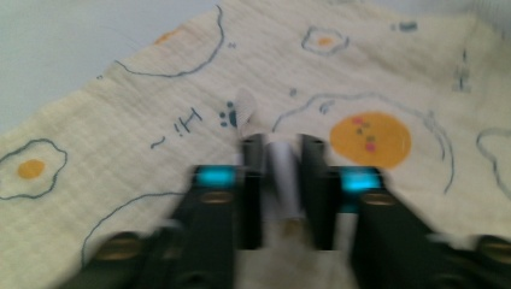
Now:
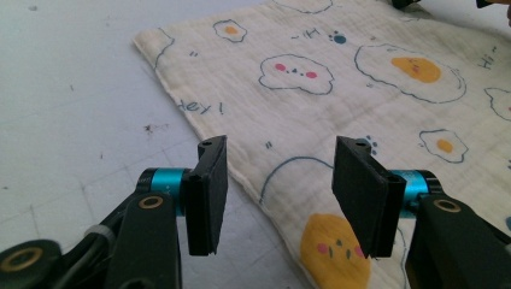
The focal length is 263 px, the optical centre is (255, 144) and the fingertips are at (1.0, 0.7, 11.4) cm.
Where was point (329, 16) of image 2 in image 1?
[217, 72]
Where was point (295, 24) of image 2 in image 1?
[162, 107]
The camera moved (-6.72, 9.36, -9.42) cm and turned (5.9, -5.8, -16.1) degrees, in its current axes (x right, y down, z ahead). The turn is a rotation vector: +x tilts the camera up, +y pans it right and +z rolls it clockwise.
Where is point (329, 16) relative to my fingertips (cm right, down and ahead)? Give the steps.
In image 1: (217, 72)
Lens distortion: small
With the camera's turn undone = (217, 72) rotated by (-5.9, 5.8, 16.1) degrees = (261, 97)
Parallax in y = 97 - 16 = 81 px
Pixels from centre = 97 - 144 = -47 px
Depth = (focal length * move down - pixels from centre * move ahead) / parallax = (263 * 9.36 - (-47) * (-9.42)) / 81 = (2461.68 - 442.74) / 81 = 2018.94 / 81 = 24.9 cm
Right of the camera: about 7.0 cm
Down from the camera: about -12.3 cm
From the fingertips = (right, down, depth) - fingertips = (7.0, -12.3, 24.9) - (1.0, 0.7, 11.4) = (6.0, -13.0, 13.5) cm
Is that point where the fingertips would close? no
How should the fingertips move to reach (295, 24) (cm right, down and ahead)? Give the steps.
In image 1: (162, 107)
Lens distortion: small
With the camera's turn undone = (162, 107) rotated by (-5.9, 5.8, 16.1) degrees = (201, 115)
Parallax in x = 201 - 295 = -94 px
Pixels from centre = 201 - 255 = -54 px
Depth = (focal length * move right - pixels from centre * move ahead) / parallax = (263 * (-6.72) - (-54) * (-9.42)) / (-94) = (-1767.36 - 508.68) / (-94) = -2276.04 / (-94) = 24.2 cm
Right of the camera = (x - centre x) * depth / focal length = (295 - 255) * 24.2 / 263 = 3.7 cm
Down from the camera = (y - centre y) * depth / focal length = (24 - 144) * 24.2 / 263 = -11.0 cm
From the fingertips = (right, down, depth) - fingertips = (3.7, -11.0, 24.2) - (1.0, 0.7, 11.4) = (2.7, -11.7, 12.8) cm
Is that point where the fingertips would close? no
